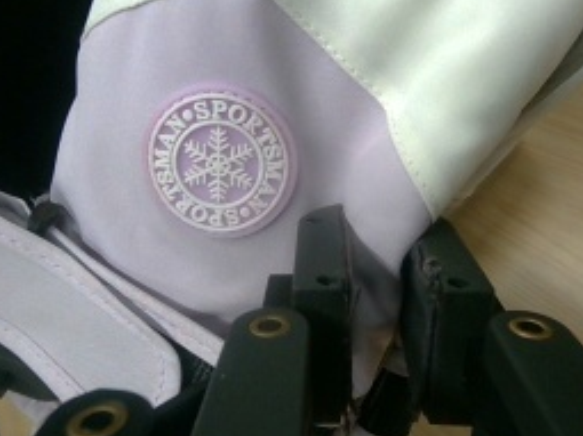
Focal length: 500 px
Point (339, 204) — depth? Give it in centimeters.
approximately 10.0 cm

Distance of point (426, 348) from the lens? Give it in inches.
approximately 3.1 in

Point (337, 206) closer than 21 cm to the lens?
yep

